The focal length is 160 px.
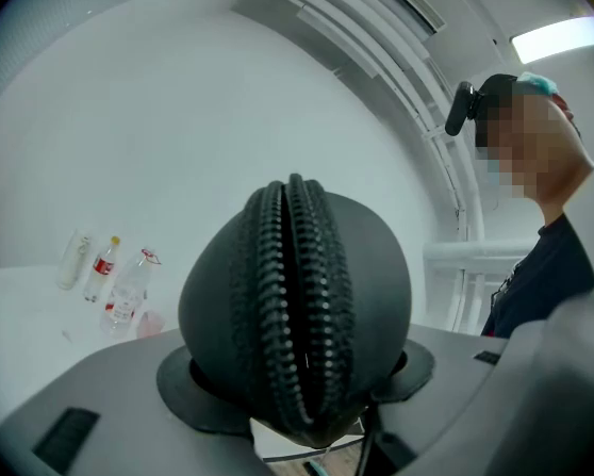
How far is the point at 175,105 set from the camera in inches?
18.27

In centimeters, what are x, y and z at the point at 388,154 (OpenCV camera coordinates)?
(75.0, -68.5, 113.2)

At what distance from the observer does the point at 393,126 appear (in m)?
1.27

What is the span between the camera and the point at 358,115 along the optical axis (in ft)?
3.29

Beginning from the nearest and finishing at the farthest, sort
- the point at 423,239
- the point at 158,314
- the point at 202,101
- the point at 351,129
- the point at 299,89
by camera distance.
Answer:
the point at 158,314 < the point at 202,101 < the point at 299,89 < the point at 351,129 < the point at 423,239

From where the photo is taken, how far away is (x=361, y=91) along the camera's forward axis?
3.579 feet

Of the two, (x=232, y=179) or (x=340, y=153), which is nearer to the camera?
(x=232, y=179)

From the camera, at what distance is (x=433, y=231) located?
152.4cm

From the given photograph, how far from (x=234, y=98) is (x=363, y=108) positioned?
105.5 centimetres

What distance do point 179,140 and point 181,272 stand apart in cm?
50.0

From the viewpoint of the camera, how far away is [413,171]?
135.5 cm

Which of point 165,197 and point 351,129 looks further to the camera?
point 351,129

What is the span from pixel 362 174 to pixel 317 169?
35.9 centimetres

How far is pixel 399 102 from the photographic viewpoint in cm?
136.2

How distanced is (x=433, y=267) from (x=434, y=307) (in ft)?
1.59

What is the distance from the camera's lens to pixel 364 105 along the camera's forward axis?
42.20 inches

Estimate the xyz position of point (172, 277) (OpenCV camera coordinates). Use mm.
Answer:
(-424, 136, 465)

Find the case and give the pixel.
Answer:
(295, 306)
